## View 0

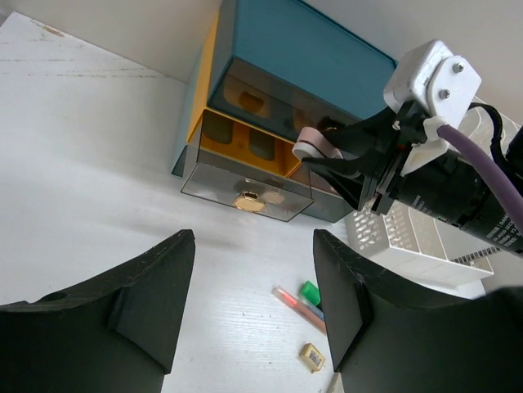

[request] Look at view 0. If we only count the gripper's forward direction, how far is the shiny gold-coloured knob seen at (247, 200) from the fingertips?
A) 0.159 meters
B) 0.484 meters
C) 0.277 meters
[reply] A
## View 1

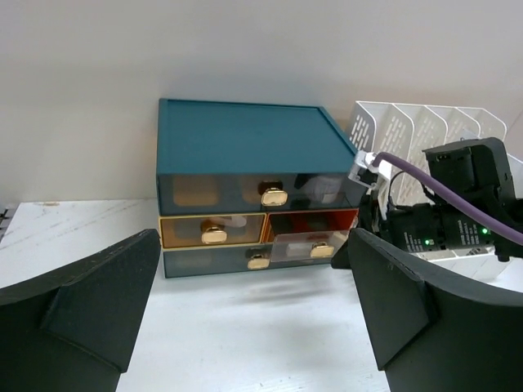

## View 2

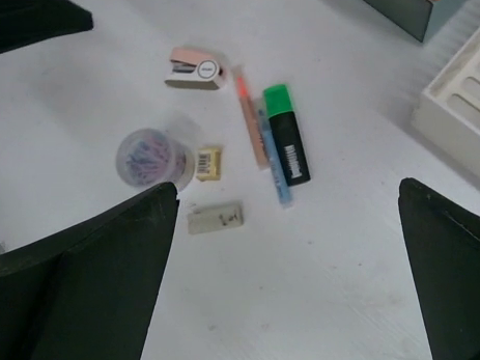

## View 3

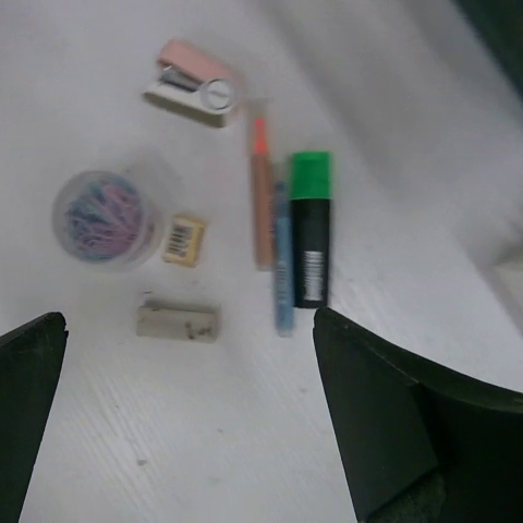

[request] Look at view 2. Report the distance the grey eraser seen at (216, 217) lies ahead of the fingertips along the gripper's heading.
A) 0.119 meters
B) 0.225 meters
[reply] A
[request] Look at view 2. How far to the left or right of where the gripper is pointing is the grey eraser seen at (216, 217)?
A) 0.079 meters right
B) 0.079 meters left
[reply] B
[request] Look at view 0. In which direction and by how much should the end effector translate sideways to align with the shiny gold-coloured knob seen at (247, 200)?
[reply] 0.013 meters left
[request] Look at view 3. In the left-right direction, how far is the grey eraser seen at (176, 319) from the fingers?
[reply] 0.012 meters left
